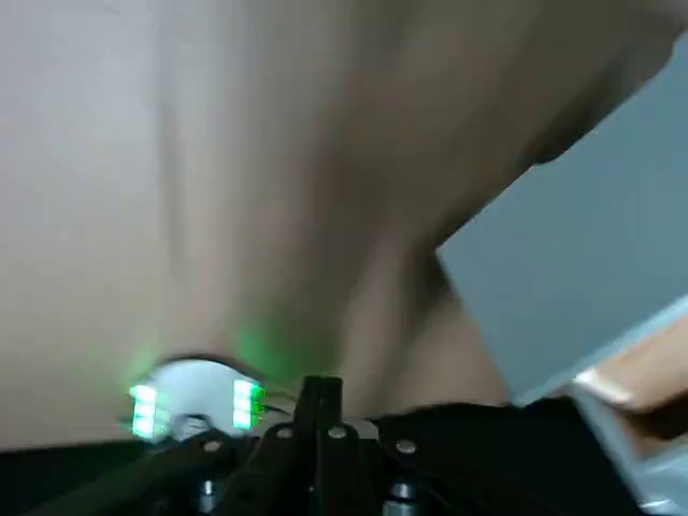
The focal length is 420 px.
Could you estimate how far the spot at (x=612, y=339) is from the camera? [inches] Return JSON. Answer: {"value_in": 9.2}
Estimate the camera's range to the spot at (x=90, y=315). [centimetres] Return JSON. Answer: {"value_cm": 55.6}
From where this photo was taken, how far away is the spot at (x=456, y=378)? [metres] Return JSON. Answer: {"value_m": 0.887}
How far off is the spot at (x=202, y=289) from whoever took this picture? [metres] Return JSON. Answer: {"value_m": 0.564}
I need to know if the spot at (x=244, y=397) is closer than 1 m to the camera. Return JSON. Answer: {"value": true}
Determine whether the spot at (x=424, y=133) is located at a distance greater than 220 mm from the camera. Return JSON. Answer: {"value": true}
